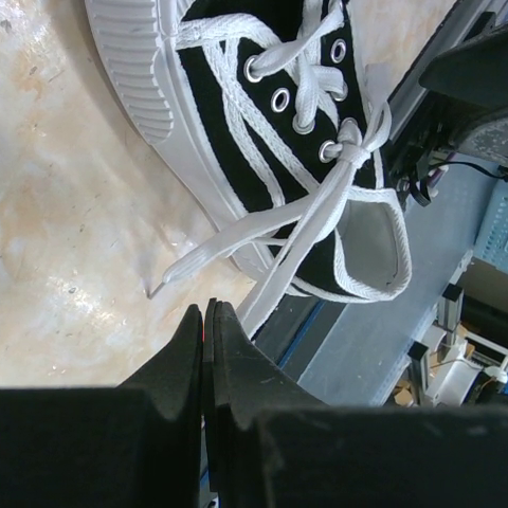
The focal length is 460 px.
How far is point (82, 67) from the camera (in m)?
0.162
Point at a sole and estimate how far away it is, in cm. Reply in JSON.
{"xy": [133, 25], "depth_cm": 14.1}
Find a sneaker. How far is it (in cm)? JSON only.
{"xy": [233, 73], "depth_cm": 15.6}
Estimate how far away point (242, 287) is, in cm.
30.6
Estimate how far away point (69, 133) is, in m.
0.168
